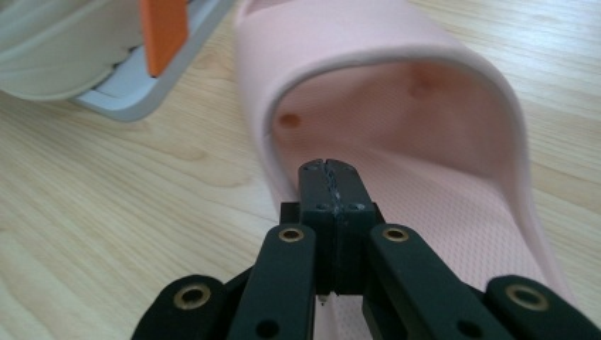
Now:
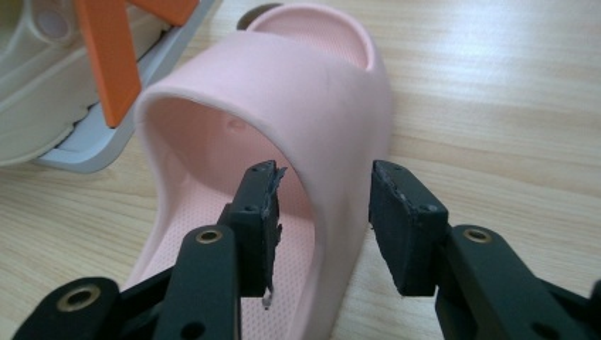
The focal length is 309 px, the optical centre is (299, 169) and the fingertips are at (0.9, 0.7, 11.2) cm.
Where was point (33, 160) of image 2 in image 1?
[69, 99]
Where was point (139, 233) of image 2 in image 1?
[170, 196]
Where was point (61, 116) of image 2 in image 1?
[101, 56]
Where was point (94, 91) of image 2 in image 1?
[137, 32]
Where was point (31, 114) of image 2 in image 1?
[72, 49]
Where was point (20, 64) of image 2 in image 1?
out of view
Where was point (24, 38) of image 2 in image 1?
out of view
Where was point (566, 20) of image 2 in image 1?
out of view
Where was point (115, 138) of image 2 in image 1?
[155, 88]
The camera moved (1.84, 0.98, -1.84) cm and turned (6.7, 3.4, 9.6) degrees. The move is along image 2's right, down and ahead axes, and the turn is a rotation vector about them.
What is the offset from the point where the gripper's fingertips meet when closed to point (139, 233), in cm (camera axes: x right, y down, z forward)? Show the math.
Same point in image 1: (170, 196)
Lens distortion: small
Without the rotation = (170, 196) rotated by (-6.7, -3.4, -9.6) degrees = (155, 258)
Shift in y = 258 − 233 = 25 px
Pixels from centre = 258 − 169 = 89 px
Depth = (focal length × move down − pixels from centre × move ahead) ÷ shift = (309 × 0.98 − 89 × (-1.84)) ÷ 25 = (302.82 − (-163.76)) ÷ 25 = 466.58 ÷ 25 = 18.7 cm
Right of the camera = (x − centre x) × depth ÷ focal length = (139 − 299) × 18.7 ÷ 309 = -9.7 cm
Down from the camera = (y − centre y) × depth ÷ focal length = (233 − 169) × 18.7 ÷ 309 = 3.9 cm
From the fingertips = (right, down, depth) − fingertips = (-9.7, 3.9, 18.7) − (0.9, 0.7, 11.2) = (-10.6, 3.2, 7.5) cm
Would the fingertips close on that exact spot? no
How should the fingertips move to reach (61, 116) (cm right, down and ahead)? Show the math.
Same point in image 1: (101, 56)
Lens distortion: small
Without the rotation = (101, 56) rotated by (-6.7, -3.4, -9.6) degrees = (67, 127)
Shift in y = 127 − 116 = 11 px
Pixels from centre = 127 − 169 = -42 px
Depth = (focal length × move down − pixels from centre × move ahead) ÷ shift = (309 × 0.98 − (-42) × (-1.84)) ÷ 11 = (302.82 − 77.28) ÷ 11 = 225.54 ÷ 11 = 20.5 cm
Right of the camera ≈ -16.0 cm
Down from the camera ≈ -3.5 cm
From the fingertips = (right, down, depth) − fingertips = (-16.0, -3.5, 20.5) − (0.9, 0.7, 11.2) = (-16.9, -4.2, 9.3) cm
Would the fingertips close on that exact spot? no
